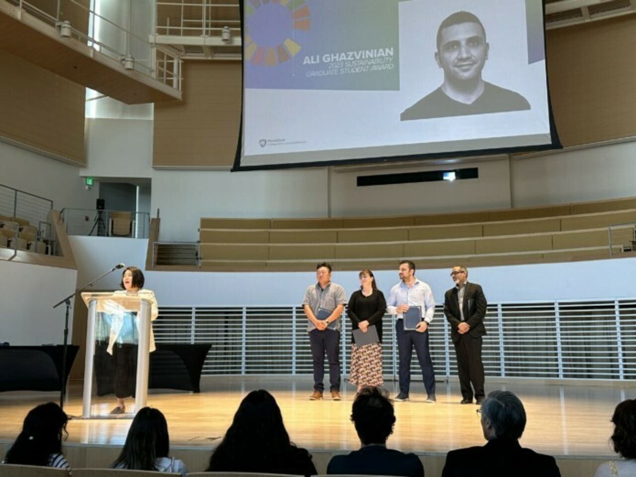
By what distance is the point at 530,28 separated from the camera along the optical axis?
9.18 metres

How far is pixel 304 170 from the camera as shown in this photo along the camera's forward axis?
43.4ft

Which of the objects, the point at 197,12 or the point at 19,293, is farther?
the point at 197,12

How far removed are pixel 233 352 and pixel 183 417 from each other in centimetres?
599

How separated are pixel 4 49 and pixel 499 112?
8269mm

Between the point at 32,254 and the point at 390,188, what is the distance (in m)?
6.63

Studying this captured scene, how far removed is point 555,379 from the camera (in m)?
9.42

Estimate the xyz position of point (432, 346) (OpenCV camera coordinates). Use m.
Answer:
(1.78, 1.68, 10.36)

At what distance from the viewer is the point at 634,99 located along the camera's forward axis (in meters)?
11.2

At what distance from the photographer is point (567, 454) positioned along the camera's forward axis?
3.17m

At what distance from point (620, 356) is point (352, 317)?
15.6ft

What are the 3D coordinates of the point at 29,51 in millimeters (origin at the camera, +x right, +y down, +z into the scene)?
(-4817, -3116, 11109)

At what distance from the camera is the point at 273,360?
10.8 m

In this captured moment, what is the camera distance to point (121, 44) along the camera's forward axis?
1413 centimetres

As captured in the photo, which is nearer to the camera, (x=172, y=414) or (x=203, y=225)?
(x=172, y=414)

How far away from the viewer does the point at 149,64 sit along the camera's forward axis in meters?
13.5

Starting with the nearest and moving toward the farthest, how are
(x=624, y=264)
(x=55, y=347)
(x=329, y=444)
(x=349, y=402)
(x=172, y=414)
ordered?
(x=329, y=444) → (x=172, y=414) → (x=349, y=402) → (x=55, y=347) → (x=624, y=264)

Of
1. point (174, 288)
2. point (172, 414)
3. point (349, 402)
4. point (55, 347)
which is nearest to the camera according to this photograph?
point (172, 414)

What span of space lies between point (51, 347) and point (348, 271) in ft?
15.3

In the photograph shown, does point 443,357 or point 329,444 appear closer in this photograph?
point 329,444

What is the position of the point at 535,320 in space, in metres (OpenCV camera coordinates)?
(3.19, 1.20, 9.75)

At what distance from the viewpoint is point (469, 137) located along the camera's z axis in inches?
367

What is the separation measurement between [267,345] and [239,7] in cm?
600
